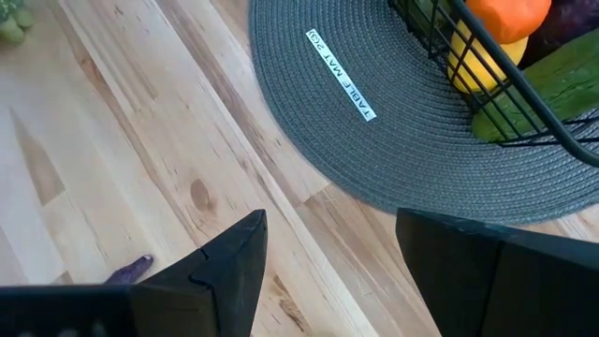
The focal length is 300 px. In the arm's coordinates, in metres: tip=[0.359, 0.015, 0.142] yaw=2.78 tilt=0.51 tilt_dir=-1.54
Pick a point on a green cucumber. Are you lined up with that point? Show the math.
Green cucumber: at (562, 76)
Going straight down, the gripper lands at: (354, 210)
Gap right in the image ≈ 0.127 m
Gap up in the image ≈ 0.082 m
Image right, in the arm's axes = (cos(yaw), sin(yaw)) = (cos(2.78), sin(2.78)) = (-0.935, 0.354)
Image up, in the arm's axes = (-sin(yaw), cos(yaw)) = (-0.354, -0.935)
Move = gap right × image right + gap up × image up = 0.127 × (-0.935, 0.354) + 0.082 × (-0.354, -0.935) = (-0.148, -0.032) m
Target = tip + move = (0.359, 0.015) + (-0.148, -0.032) = (0.211, -0.017) m
Length of the move = √((-0.148)² + (-0.032)²) = 0.151 m
Lined up (within 0.02 m)? 0.151 ≥ 0.02, so no
